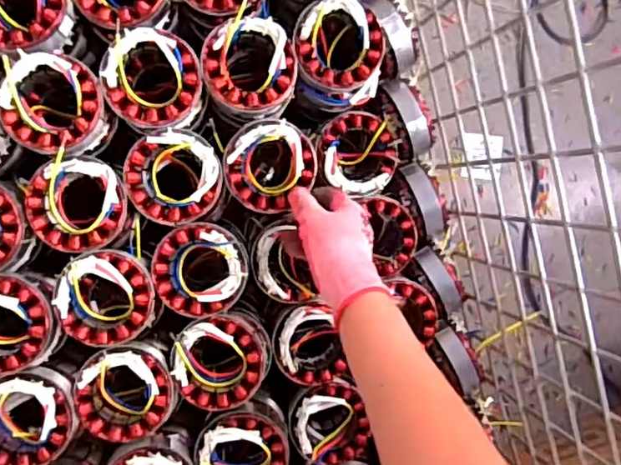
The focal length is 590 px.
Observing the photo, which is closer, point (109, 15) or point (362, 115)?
point (109, 15)

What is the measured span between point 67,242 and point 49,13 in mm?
199

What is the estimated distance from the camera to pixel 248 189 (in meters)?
0.555

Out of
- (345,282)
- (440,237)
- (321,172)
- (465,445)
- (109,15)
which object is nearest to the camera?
(465,445)

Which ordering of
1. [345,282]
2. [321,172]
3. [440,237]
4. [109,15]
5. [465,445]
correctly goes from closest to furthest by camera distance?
[465,445] < [345,282] < [109,15] < [321,172] < [440,237]

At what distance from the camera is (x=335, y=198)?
546 millimetres

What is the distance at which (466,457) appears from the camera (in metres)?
0.340

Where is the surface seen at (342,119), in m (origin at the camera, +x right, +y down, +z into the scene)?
(0.033, -0.116, 0.606)

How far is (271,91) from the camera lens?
54.5 centimetres

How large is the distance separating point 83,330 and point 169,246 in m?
0.109

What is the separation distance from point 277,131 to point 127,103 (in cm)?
13.6

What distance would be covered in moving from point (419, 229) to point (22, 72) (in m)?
0.407

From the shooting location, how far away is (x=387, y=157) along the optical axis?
0.619m

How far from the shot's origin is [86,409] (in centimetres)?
52.9

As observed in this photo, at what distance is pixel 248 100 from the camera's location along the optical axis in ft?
1.785

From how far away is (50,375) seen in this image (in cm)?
55.4

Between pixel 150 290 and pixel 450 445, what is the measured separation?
1.012ft

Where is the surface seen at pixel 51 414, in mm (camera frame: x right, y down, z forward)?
(-226, 159, 510)

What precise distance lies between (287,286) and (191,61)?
0.792 feet

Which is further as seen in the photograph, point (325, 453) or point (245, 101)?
point (325, 453)

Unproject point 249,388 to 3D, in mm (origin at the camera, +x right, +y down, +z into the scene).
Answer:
(-56, 146, 548)

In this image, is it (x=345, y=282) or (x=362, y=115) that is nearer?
(x=345, y=282)

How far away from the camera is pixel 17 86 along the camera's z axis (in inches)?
19.79
